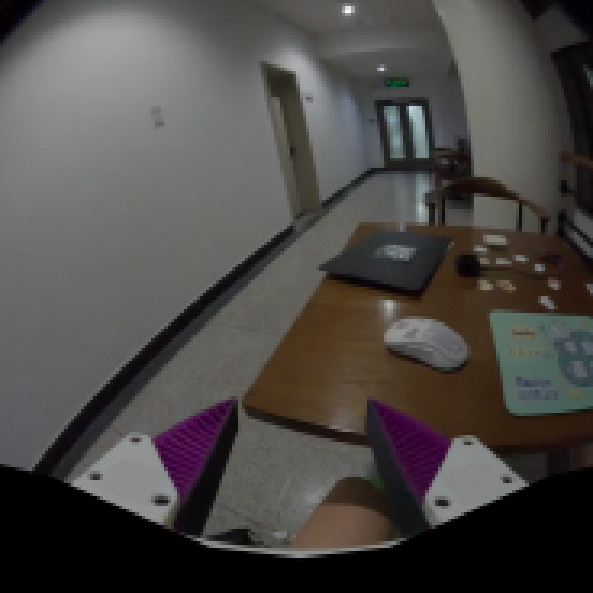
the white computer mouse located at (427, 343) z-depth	0.3m
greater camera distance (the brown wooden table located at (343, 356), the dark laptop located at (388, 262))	The dark laptop
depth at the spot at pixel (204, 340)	1.8m
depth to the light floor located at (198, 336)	1.9m
